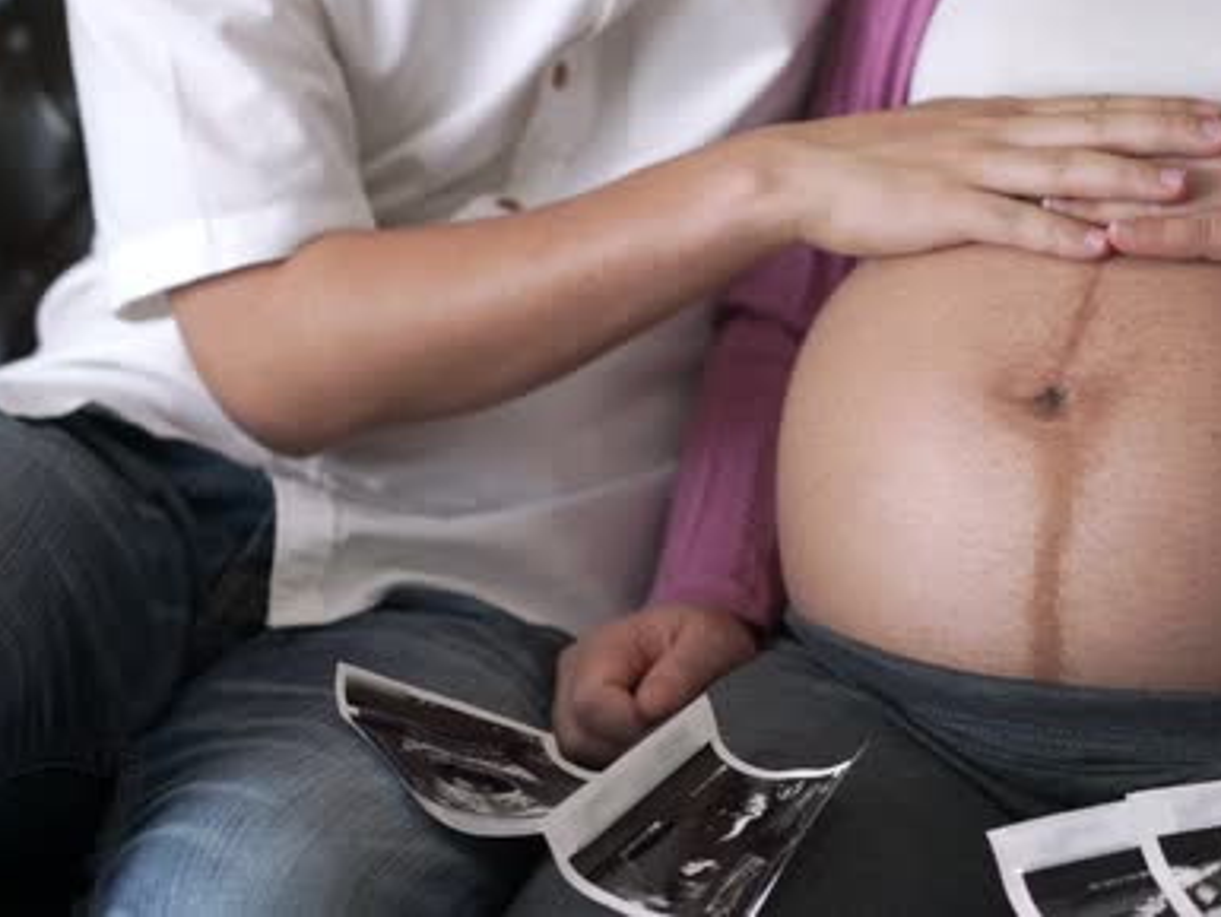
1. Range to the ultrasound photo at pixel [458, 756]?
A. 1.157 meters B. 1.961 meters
A.
